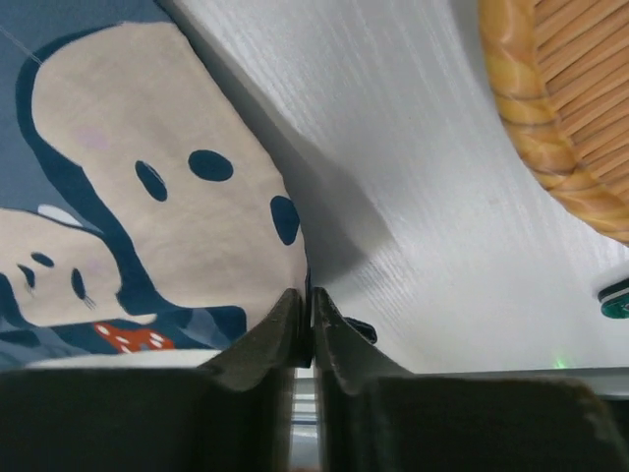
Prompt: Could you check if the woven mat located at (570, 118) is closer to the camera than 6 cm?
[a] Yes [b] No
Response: b

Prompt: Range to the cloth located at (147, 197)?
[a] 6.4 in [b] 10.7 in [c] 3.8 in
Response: a

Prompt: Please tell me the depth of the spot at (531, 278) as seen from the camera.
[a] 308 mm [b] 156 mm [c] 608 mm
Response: b

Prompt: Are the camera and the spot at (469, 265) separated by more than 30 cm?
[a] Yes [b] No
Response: b

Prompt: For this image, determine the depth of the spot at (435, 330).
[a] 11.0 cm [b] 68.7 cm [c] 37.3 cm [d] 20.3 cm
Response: d

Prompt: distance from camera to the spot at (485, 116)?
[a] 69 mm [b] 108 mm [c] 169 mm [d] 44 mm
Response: b

